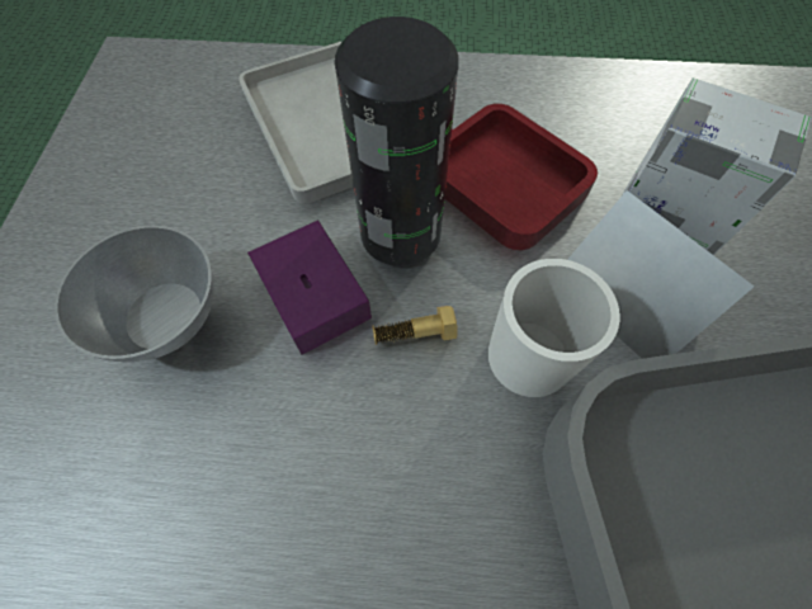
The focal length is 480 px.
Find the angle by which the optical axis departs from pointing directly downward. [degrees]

27 degrees

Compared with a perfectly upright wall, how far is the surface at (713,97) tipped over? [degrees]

90 degrees

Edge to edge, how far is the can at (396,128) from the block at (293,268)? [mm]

19 millimetres

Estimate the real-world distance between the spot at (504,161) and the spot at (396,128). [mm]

157 millimetres

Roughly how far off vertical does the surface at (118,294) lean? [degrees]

36 degrees

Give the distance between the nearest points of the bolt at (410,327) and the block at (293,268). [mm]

9 millimetres

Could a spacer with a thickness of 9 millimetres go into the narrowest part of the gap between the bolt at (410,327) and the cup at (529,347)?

Yes

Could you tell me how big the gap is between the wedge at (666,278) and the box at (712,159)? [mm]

8 millimetres

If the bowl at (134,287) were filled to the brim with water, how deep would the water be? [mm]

35 millimetres

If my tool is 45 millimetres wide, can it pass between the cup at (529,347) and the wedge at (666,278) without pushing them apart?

No

